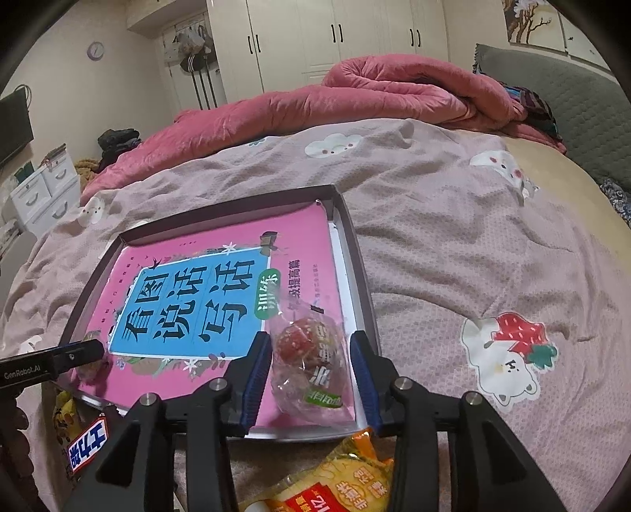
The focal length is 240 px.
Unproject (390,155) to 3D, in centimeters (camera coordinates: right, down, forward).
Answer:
(11.6, -17.9, 31.6)

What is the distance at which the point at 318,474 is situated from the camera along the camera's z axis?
0.249 ft

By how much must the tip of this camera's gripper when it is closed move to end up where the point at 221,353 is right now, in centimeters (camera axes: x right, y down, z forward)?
(-6.7, 1.9, 2.9)

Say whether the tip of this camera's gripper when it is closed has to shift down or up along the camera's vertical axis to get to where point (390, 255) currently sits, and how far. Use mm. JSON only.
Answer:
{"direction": "up", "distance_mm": 53}

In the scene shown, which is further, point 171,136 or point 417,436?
point 171,136

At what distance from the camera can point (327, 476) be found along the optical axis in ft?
0.242

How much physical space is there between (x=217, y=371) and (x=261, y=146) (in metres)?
0.402

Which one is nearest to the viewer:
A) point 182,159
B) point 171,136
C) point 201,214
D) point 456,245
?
point 456,245

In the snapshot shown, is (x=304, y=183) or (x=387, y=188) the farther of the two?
(x=304, y=183)

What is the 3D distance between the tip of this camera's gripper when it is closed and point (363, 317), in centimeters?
4.0

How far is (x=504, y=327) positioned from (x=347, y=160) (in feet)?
0.848

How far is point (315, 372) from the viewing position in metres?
0.102

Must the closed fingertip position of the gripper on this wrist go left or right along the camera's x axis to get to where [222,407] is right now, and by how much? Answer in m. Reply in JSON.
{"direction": "left", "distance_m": 0.030}

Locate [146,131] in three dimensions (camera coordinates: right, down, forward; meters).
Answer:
(-1.881, -1.632, 1.879)

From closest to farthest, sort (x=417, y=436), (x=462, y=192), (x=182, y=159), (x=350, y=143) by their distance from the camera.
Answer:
(x=417, y=436)
(x=462, y=192)
(x=350, y=143)
(x=182, y=159)

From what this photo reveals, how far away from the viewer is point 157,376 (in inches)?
5.80

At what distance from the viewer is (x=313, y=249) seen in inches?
8.45

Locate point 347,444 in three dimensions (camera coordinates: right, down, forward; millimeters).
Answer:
(14, 70, 82)

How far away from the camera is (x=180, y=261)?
237 mm

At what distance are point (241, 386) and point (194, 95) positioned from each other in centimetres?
354.1

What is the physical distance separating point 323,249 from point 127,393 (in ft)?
0.700

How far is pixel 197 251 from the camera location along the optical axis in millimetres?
243

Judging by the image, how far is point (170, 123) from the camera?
230.4 centimetres

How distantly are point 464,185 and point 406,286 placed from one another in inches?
6.26

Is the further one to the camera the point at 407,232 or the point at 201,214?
the point at 201,214

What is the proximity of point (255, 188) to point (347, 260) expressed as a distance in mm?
171

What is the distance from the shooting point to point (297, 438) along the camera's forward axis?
9.1cm
